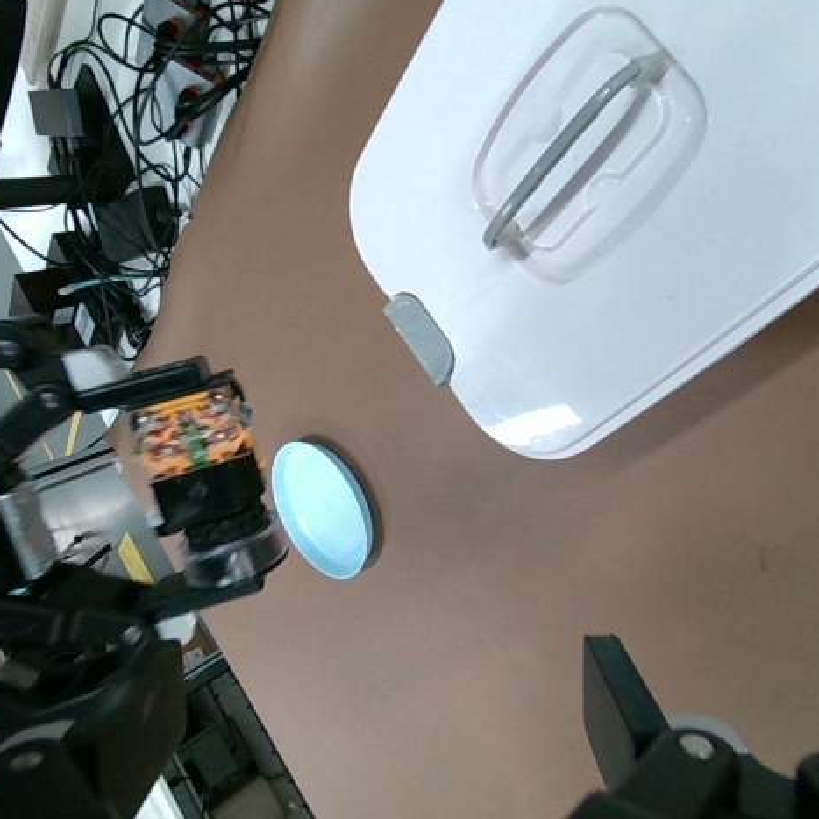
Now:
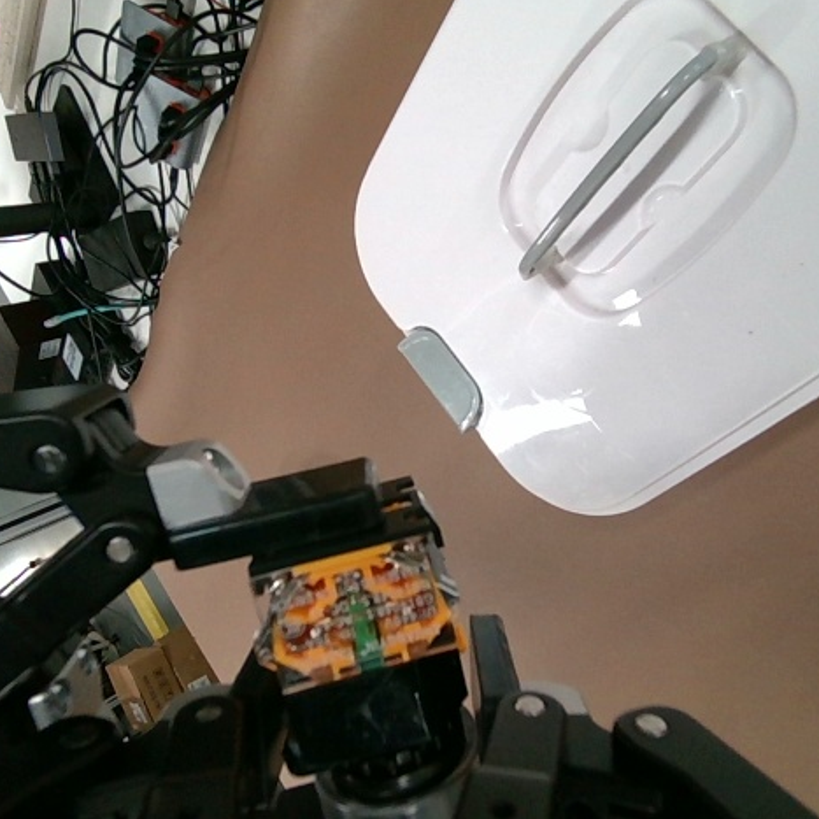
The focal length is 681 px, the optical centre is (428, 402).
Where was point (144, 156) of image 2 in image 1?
[161, 135]
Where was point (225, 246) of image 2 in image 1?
[233, 222]
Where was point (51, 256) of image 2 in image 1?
[68, 227]
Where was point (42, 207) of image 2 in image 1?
[61, 180]
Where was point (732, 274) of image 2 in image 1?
[657, 249]
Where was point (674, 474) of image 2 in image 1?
[611, 421]
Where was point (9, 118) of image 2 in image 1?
[32, 94]
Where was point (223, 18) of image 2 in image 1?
[239, 8]
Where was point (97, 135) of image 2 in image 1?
[115, 113]
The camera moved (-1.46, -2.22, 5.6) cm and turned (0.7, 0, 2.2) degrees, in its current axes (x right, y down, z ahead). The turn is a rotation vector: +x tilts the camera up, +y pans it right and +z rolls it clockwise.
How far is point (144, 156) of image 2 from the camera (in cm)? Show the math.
Same point in image 1: (161, 135)
Lens distortion: small
Corrected for the turn = (161, 135) rotated by (-0.7, 0, -2.2) degrees = (152, 155)
Disparity in x = 152 − 144 = 8 px, too small to triangulate
Depth by eye ≈ 75.9 cm
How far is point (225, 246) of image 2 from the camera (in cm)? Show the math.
Same point in image 1: (233, 222)
Lens distortion: small
Corrected for the turn = (233, 222) rotated by (-0.7, 0, -2.2) degrees = (227, 238)
Disparity in y = 238 − 246 = -8 px, too small to triangulate
Depth by eye ≈ 77.7 cm
